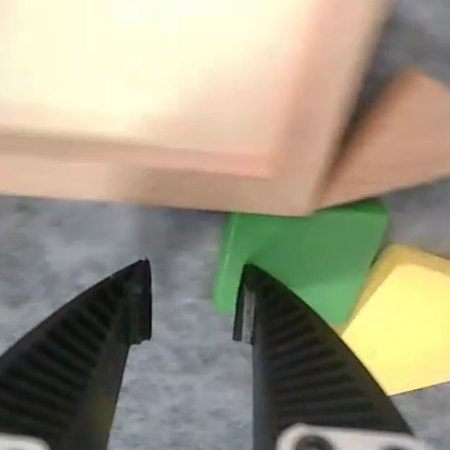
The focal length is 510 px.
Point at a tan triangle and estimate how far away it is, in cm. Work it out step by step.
Pixel: (415, 133)
Endpoints: (401, 74), (428, 181)
Apparent size = √((428 - 401)² + (181 - 74)²) = 110 px
Actual size ≈ 2.2 cm
Distance = focal length × actual size / apparent size = 510 × 2.2 / 110 = 10.2 cm
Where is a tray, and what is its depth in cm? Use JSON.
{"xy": [101, 74], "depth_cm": 9.8}
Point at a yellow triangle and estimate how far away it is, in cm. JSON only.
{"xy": [449, 316], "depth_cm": 13.1}
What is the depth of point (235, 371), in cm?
15.2
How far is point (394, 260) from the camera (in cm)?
12.3
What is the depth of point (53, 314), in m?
0.102
